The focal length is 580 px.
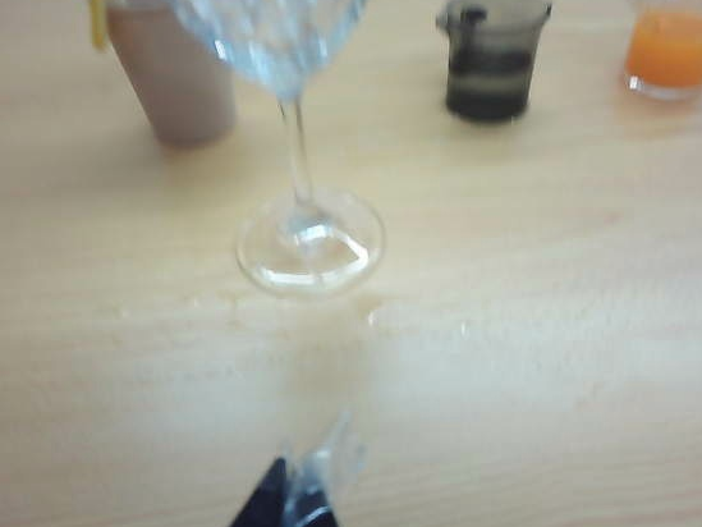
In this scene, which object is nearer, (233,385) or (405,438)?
(405,438)

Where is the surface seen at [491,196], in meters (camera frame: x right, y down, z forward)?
(0.074, -0.035, 0.305)

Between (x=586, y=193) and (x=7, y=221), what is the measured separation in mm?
309

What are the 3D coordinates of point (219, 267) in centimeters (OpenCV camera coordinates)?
(-6.4, 0.2, 28.1)

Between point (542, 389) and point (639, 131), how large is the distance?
0.19 m

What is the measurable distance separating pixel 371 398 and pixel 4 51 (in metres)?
0.44

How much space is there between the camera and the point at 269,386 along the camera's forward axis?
23.3 cm

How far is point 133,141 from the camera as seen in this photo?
364 millimetres

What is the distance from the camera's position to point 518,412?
21.9cm

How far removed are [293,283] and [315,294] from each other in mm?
13

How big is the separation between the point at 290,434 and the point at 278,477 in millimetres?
132

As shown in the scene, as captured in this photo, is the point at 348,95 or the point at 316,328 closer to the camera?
the point at 316,328

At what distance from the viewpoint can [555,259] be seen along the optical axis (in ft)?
0.89

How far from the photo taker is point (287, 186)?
322mm

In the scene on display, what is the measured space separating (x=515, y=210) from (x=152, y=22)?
206 mm

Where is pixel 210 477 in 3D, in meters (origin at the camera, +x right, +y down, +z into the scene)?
(-0.050, 0.076, 0.209)

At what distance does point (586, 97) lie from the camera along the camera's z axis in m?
0.36

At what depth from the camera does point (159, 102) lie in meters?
0.33

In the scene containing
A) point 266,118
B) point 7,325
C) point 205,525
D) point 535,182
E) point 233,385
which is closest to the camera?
point 205,525

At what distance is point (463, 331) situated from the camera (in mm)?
245

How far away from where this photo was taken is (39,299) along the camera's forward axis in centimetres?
27.4

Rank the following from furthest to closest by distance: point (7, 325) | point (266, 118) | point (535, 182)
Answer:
point (266, 118)
point (535, 182)
point (7, 325)

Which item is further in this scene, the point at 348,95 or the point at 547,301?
the point at 348,95
